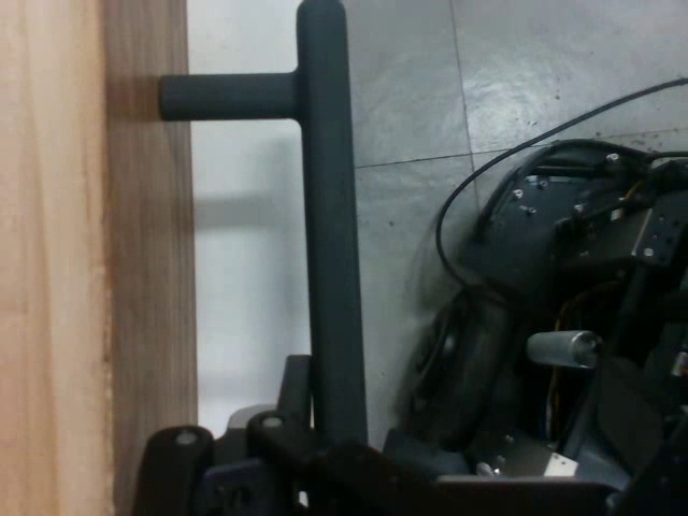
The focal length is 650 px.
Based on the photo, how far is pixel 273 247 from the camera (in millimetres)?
269

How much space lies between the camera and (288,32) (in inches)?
10.97

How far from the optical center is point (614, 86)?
66.1 centimetres

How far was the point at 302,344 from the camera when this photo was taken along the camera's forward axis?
268mm

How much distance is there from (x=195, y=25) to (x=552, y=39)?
0.49 m

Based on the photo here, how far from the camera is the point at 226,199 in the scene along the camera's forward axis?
268 mm

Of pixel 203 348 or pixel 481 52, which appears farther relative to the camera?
pixel 481 52

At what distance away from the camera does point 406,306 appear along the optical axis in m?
0.61

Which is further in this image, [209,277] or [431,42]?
[431,42]

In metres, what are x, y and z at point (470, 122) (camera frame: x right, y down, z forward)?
(0.125, -0.135, 0.651)

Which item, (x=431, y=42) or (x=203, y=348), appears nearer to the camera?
(x=203, y=348)

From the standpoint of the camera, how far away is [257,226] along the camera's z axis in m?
0.27

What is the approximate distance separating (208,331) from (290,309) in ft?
0.11

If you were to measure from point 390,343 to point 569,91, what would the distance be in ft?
1.02

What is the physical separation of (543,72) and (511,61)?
0.03m

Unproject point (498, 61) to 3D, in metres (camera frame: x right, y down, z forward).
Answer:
(0.154, -0.197, 0.659)

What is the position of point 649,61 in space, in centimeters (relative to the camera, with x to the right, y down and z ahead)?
(30.8, -19.8, 66.2)

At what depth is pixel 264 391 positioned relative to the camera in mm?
266

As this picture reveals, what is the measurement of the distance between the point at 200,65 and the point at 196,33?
0.045 ft

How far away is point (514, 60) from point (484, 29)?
0.144ft

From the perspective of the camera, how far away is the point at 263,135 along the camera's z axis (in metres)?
0.27
